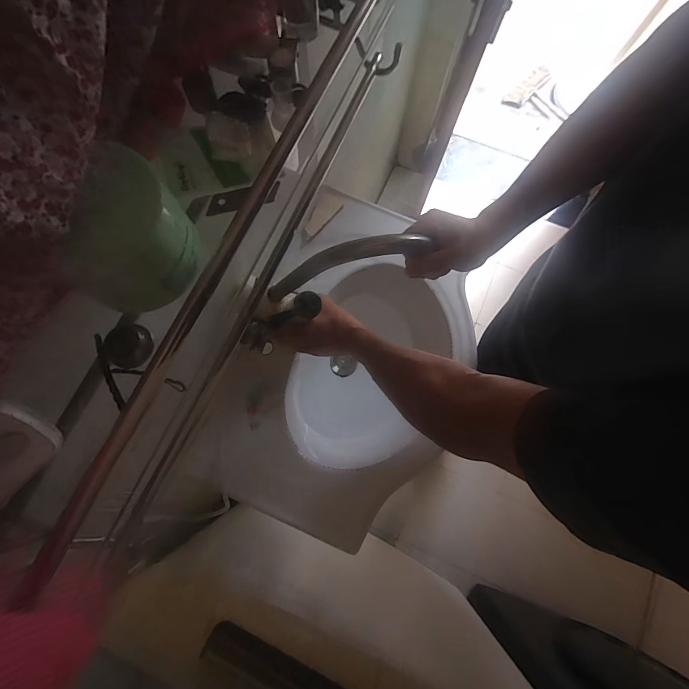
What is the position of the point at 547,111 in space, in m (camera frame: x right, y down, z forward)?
(0.943, -1.082, 1.585)

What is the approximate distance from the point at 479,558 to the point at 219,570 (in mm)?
1006

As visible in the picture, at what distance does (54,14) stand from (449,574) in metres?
1.422

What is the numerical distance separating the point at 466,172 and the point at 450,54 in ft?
1.803

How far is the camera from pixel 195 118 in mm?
274

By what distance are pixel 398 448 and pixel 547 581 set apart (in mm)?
959

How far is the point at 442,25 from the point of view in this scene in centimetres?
96.7

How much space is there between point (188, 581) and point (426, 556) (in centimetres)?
92.3

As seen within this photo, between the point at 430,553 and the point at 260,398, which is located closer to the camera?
the point at 260,398

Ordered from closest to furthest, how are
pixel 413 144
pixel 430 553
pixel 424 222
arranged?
pixel 424 222 < pixel 430 553 < pixel 413 144

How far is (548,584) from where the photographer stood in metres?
1.112

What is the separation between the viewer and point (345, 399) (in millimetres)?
739

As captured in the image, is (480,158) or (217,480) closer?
(217,480)

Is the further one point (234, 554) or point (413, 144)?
point (413, 144)

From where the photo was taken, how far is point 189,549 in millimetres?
581

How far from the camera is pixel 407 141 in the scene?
57.98 inches

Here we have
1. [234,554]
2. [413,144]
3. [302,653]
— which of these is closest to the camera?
[302,653]

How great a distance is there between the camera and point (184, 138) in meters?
0.260

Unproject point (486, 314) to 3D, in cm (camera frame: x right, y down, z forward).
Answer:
(55.6, -11.6, 133.4)

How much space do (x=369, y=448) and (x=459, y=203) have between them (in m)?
1.442

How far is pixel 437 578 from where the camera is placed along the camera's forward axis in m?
0.974

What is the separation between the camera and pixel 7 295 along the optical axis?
165 mm

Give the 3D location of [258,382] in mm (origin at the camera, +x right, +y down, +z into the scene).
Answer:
(-154, 68, 611)
